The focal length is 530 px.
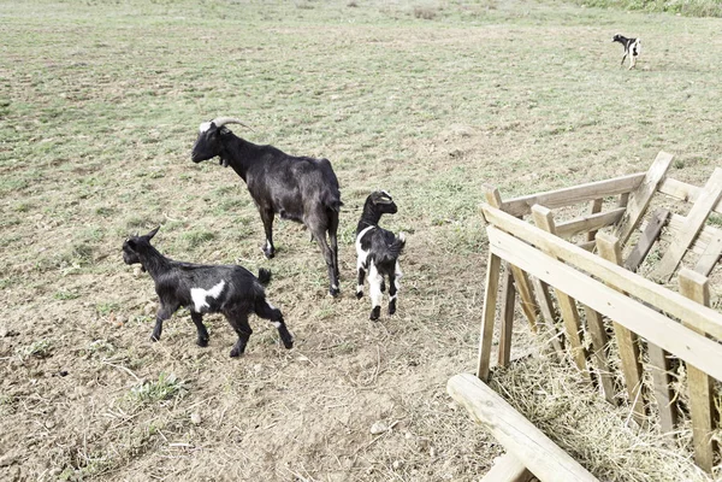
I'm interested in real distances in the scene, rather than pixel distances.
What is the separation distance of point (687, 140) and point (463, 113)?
4.25 meters

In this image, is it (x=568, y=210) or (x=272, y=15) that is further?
(x=272, y=15)

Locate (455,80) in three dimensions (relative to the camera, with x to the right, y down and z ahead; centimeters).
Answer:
(260, -442, 1448)

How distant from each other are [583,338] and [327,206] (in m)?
2.63

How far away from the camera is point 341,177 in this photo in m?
8.20

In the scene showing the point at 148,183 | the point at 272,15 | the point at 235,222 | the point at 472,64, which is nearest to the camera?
the point at 235,222

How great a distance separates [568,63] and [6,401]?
56.0 ft

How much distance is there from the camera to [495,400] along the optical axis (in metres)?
3.29

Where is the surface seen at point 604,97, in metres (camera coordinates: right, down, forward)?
(5.87, -3.46, 12.68)

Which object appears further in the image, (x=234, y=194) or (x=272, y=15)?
(x=272, y=15)

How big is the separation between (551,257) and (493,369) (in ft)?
4.58

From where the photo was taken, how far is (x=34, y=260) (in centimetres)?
582

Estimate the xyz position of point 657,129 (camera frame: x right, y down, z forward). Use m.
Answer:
(5.81, -2.18, 10.31)

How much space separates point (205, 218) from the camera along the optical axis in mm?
6852

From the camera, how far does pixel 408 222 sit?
6.69 m

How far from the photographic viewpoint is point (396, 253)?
4.56 metres

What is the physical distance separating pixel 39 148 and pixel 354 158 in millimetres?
5451

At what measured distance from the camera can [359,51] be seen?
18188 millimetres

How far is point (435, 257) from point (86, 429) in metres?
3.71

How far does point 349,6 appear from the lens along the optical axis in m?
31.0

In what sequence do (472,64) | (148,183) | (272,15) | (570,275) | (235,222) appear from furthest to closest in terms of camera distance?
(272,15), (472,64), (148,183), (235,222), (570,275)

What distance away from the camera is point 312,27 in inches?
915
